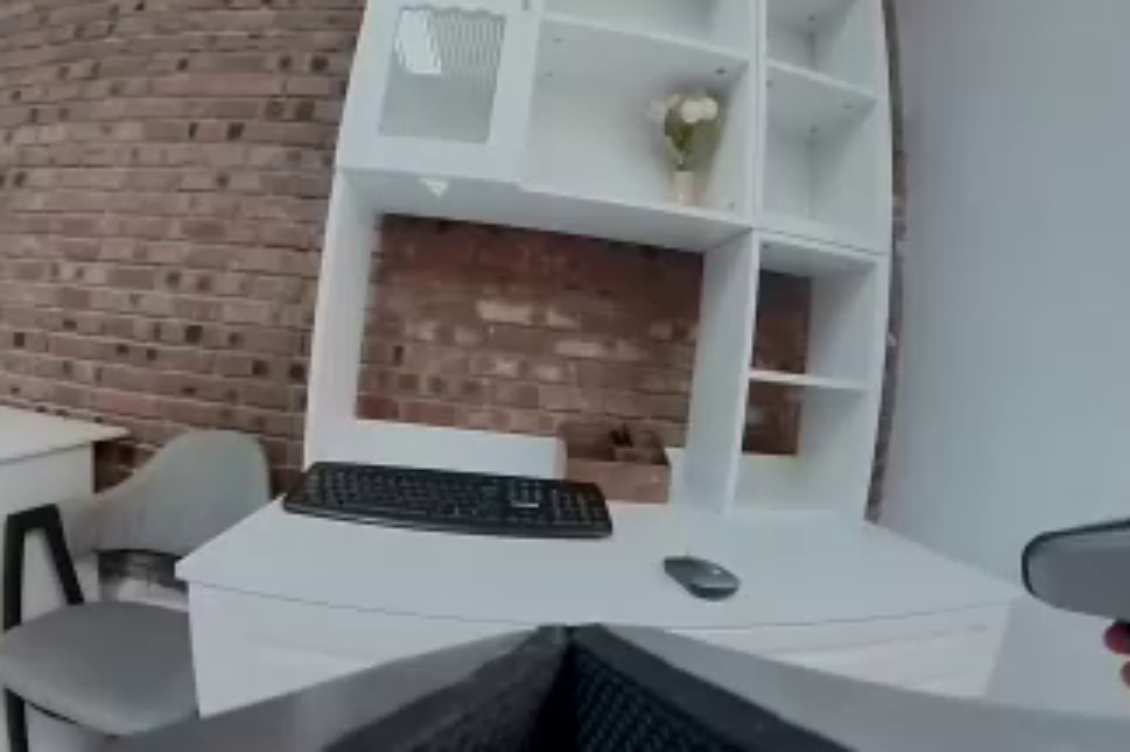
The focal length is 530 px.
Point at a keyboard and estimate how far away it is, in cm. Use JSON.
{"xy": [337, 487], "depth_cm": 69.1}
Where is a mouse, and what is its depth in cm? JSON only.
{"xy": [711, 582], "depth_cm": 52.3}
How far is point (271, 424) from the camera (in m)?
1.072
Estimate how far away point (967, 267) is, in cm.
106.9
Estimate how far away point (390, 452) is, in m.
1.021
